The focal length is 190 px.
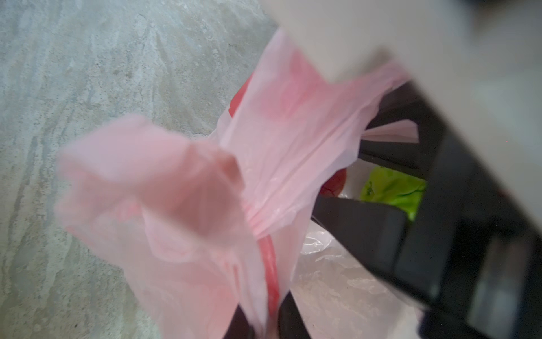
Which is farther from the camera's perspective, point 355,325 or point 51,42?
point 51,42

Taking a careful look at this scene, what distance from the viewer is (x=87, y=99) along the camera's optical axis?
18.7 cm

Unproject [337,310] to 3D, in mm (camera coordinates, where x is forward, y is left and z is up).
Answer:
(170, -63, -116)

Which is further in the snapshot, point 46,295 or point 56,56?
point 56,56

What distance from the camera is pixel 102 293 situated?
0.544 feet

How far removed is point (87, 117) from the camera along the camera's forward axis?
0.18 meters

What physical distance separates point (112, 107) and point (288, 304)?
225 millimetres

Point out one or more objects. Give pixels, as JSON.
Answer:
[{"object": "plastic bag", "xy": [292, 132]}]

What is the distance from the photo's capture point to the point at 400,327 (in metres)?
0.17

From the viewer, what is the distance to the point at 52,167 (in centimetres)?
17.8

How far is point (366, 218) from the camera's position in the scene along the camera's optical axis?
0.07m

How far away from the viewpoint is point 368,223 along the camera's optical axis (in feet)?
0.22

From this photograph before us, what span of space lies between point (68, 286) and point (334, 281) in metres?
0.24

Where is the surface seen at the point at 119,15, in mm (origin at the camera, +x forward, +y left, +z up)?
(200, 156, 155)

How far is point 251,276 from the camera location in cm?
7.8

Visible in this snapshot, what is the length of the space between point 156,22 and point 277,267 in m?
0.25

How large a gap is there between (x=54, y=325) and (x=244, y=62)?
0.28 metres
